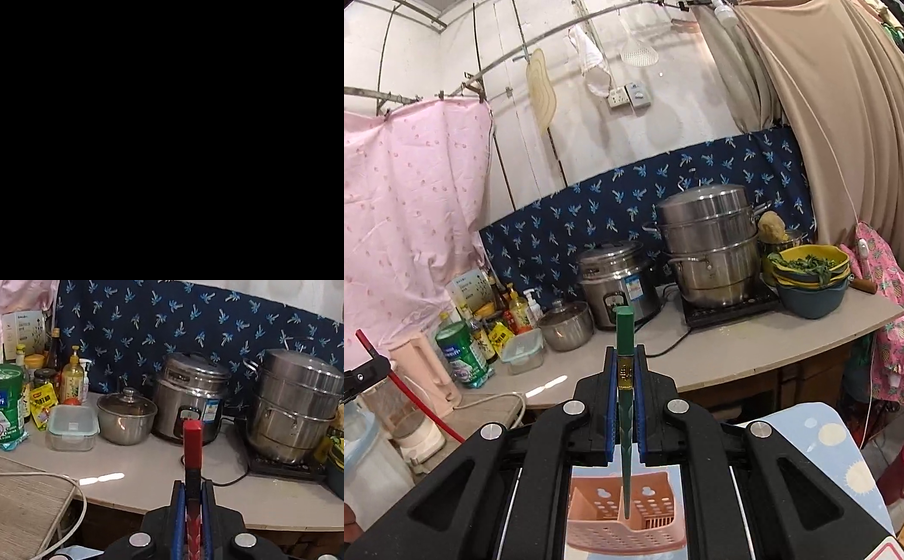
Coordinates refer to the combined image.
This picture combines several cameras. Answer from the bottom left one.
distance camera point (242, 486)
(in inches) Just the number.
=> 27.9
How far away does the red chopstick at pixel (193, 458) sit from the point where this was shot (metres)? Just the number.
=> 0.104
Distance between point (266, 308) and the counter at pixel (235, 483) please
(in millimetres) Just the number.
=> 670
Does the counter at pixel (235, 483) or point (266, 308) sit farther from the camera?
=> point (266, 308)
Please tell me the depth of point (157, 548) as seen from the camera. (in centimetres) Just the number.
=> 7.9
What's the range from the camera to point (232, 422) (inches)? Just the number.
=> 44.0
